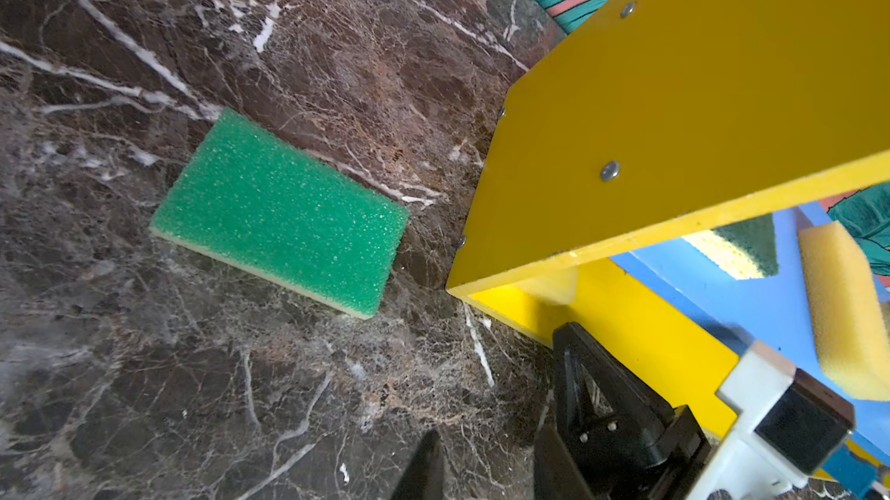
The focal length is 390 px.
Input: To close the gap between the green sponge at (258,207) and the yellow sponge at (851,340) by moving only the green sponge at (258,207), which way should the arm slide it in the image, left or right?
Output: Right
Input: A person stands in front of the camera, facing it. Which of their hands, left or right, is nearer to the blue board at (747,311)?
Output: Left
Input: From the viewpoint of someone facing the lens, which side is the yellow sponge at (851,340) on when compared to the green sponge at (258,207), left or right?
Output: Left
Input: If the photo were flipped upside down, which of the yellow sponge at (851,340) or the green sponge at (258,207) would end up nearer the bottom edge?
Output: The green sponge
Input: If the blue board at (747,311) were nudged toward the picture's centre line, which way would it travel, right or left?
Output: Left
